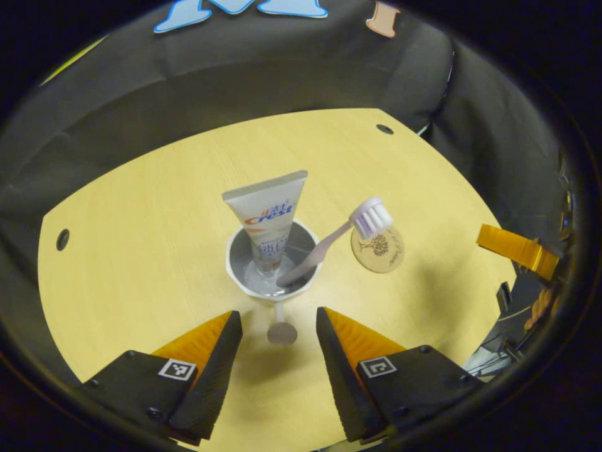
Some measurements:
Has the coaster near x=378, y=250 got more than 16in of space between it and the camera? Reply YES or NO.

NO

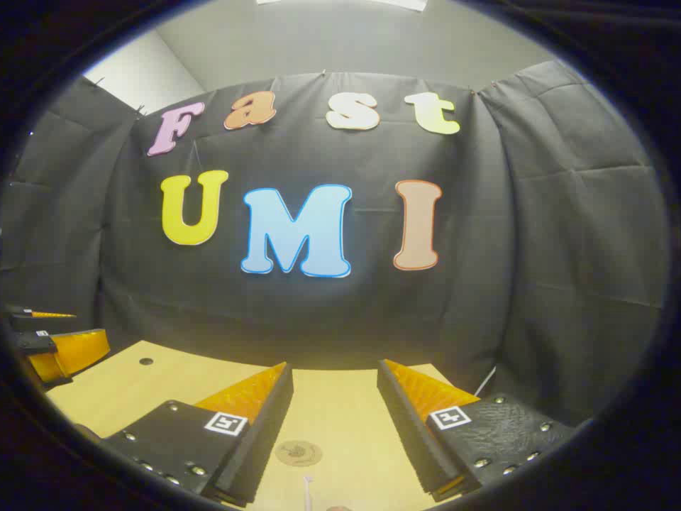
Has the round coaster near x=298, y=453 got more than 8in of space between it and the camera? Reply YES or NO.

YES

